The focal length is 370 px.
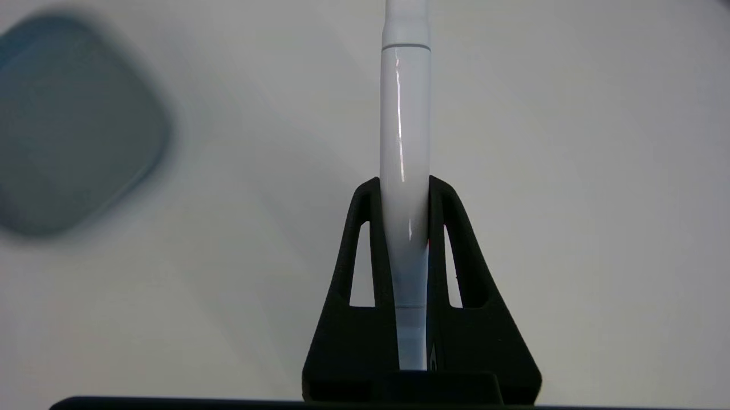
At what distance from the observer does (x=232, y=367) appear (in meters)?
0.223

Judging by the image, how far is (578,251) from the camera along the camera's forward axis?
0.790 feet

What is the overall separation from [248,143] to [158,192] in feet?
0.225

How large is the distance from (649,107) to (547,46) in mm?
84

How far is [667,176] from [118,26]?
0.408 meters

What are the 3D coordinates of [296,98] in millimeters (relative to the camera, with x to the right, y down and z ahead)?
(-48, -74, 254)

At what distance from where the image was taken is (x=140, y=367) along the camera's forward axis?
223 mm

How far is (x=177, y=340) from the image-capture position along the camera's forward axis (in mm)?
226

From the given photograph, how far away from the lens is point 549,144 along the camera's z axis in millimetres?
257

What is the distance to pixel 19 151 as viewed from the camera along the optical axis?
0.256 meters

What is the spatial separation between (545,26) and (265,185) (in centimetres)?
23.7

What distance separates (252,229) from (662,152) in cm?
28.5

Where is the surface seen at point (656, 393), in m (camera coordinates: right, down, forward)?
(0.173, 0.112, 0.218)

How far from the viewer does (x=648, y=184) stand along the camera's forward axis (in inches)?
9.86

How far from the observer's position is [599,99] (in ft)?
0.862

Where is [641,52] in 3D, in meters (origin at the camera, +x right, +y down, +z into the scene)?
(0.203, -0.113, 0.270)

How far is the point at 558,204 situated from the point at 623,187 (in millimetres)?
47

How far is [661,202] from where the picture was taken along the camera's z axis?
248 mm
